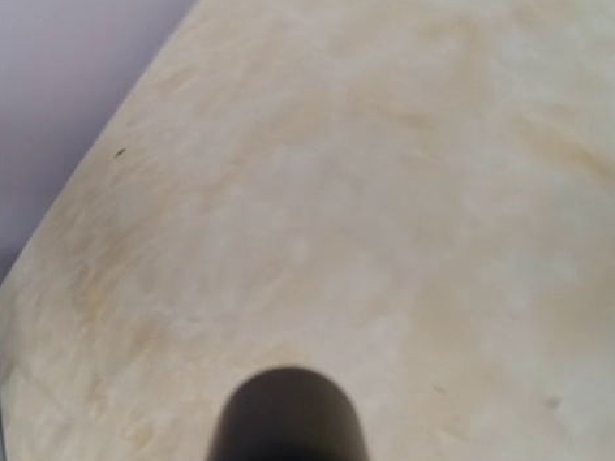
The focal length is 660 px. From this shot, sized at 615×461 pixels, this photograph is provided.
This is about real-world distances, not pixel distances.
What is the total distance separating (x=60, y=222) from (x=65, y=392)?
8.89 inches

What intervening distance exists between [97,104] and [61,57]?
6.4 centimetres

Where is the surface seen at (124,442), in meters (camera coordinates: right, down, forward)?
(-0.104, 0.120, 0.359)

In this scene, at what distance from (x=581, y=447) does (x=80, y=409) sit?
1.087ft

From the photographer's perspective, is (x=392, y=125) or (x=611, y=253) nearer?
(x=611, y=253)

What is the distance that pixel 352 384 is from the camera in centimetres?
26.3

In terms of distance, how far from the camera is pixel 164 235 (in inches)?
17.44

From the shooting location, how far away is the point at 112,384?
15.68 inches

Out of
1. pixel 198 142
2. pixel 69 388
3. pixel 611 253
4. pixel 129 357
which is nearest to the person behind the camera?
pixel 611 253

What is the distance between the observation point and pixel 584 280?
21.3cm

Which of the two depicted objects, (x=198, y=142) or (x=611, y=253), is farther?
(x=198, y=142)

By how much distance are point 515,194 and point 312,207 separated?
11.8 cm

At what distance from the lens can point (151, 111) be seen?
0.579 metres

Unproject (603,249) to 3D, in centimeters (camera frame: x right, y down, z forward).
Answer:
(10.0, 0.6, 21.4)

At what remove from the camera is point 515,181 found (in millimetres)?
255

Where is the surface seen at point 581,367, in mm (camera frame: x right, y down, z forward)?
(86, 43, 198)

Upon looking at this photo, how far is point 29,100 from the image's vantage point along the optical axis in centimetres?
65.5

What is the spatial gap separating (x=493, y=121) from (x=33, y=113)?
21.09 inches

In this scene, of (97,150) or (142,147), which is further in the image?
(97,150)

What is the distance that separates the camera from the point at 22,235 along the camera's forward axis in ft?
2.329

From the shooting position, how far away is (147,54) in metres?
0.691

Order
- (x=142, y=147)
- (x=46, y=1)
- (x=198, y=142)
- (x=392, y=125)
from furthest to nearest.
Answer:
(x=46, y=1), (x=142, y=147), (x=198, y=142), (x=392, y=125)

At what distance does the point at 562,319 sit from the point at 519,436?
0.135ft
